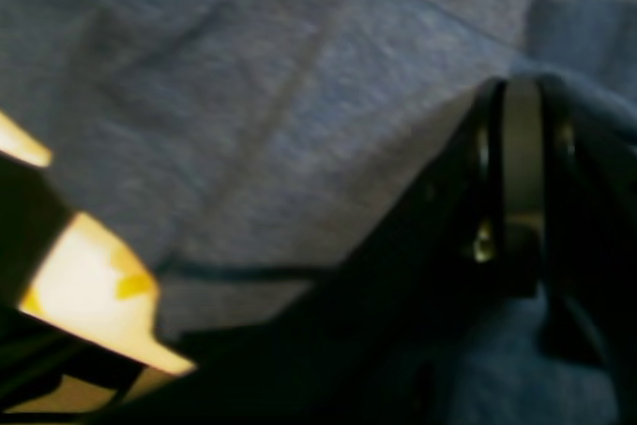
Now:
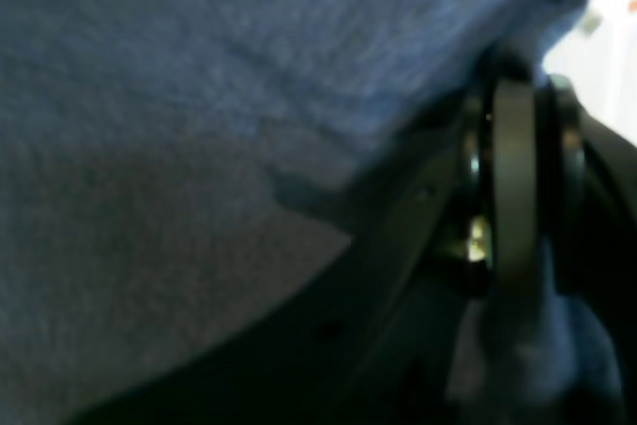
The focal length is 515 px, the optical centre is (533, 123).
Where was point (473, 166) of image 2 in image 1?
on the gripper
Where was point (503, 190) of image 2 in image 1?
moved
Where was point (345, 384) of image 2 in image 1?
on the gripper
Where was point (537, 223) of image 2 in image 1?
on the gripper
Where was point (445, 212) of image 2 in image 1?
on the gripper
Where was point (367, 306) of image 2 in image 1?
on the gripper
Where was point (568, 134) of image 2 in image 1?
on the gripper
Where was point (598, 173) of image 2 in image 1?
on the gripper
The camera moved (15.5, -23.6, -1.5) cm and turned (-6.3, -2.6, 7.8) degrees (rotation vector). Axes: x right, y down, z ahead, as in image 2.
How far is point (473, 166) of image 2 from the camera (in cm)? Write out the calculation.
Match in image 1: it moves with the camera, so can't triangulate
Estimated depth: about 8.9 cm
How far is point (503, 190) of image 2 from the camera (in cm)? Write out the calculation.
Match in image 1: it moved, so can't triangulate
Estimated depth: about 9.2 cm
